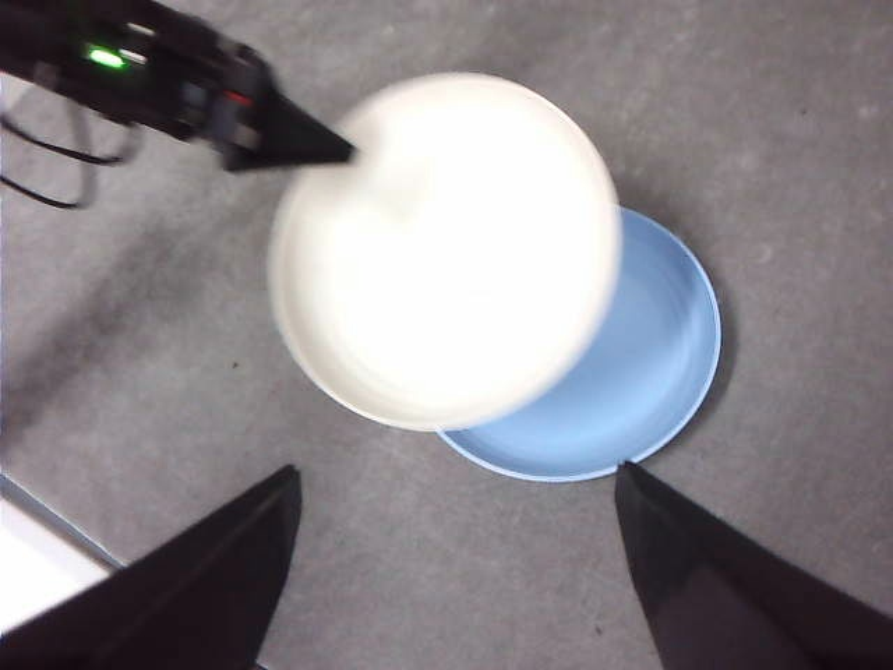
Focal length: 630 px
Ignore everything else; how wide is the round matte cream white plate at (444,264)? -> Around 19.7 cm.
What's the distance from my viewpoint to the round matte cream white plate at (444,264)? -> Around 36.4 cm.
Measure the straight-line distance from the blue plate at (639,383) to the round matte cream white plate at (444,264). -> Around 14.4 cm.
